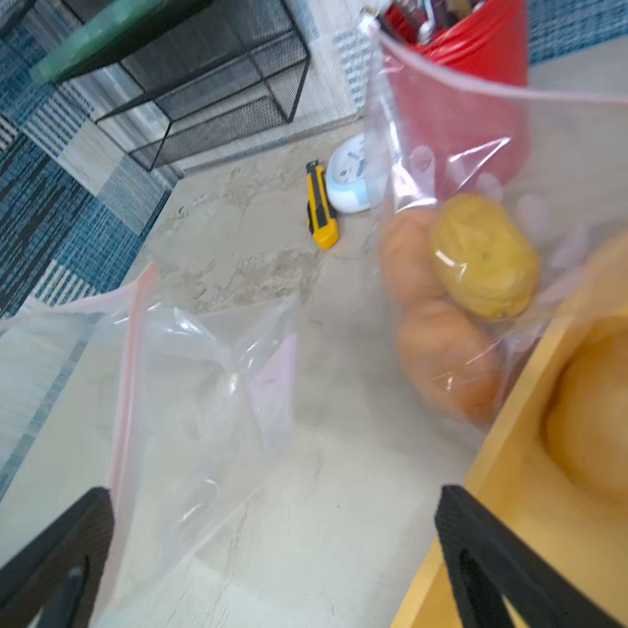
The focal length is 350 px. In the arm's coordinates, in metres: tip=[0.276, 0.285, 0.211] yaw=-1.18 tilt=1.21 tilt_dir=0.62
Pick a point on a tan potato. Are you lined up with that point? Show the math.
Tan potato: pixel (449, 358)
Going straight down, the gripper lands at: (431, 576)
Error right in the image: about 0.051 m
Error up in the image: about 0.102 m
Image right, in the arm's axes = (cos(yaw), sin(yaw)) = (cos(-1.18), sin(-1.18)) = (0.381, -0.925)
Image up, in the arm's axes = (-sin(yaw), cos(yaw)) = (0.925, 0.381)
Move = error right * image right + error up * image up = 0.051 * (0.381, -0.925) + 0.102 * (0.925, 0.381) = (0.114, -0.008) m
New position = tip + move = (0.276, 0.285) + (0.114, -0.008) = (0.390, 0.277) m
Length of the move = sqrt(0.114^2 + (-0.008)^2) = 0.114 m
Lined up (within 0.02 m)? 0.114 >= 0.02, so no
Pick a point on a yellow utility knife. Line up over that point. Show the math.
Yellow utility knife: pixel (320, 214)
Going straight down, the gripper lands at: (431, 576)
Error right in the image: about -0.038 m
Error up in the image: about 0.343 m
Image right, in the arm's axes = (cos(yaw), sin(yaw)) = (cos(-1.18), sin(-1.18)) = (0.381, -0.925)
Image up, in the arm's axes = (-sin(yaw), cos(yaw)) = (0.925, 0.381)
Move = error right * image right + error up * image up = -0.038 * (0.381, -0.925) + 0.343 * (0.925, 0.381) = (0.303, 0.166) m
New position = tip + move = (0.276, 0.285) + (0.303, 0.166) = (0.579, 0.451) m
Length of the move = sqrt(0.303^2 + 0.166^2) = 0.345 m
Lined up before moving (within 0.02 m)? 0.345 >= 0.02, so no
